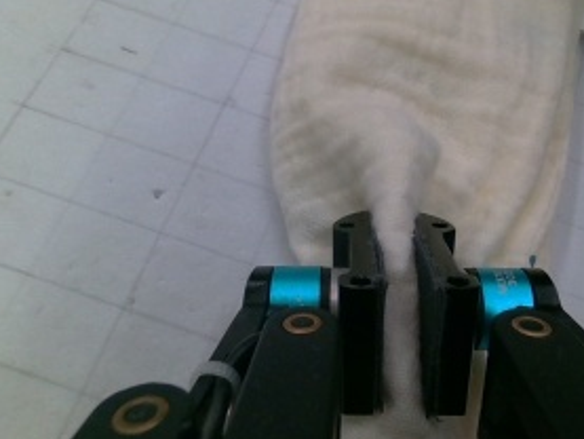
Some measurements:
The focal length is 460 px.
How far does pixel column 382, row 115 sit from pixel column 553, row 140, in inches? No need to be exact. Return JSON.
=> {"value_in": 2}
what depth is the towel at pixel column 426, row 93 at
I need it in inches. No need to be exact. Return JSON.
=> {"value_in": 4}
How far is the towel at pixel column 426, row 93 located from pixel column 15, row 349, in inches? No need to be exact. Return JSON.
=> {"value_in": 4}
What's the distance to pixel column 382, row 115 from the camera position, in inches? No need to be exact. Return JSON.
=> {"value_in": 4}
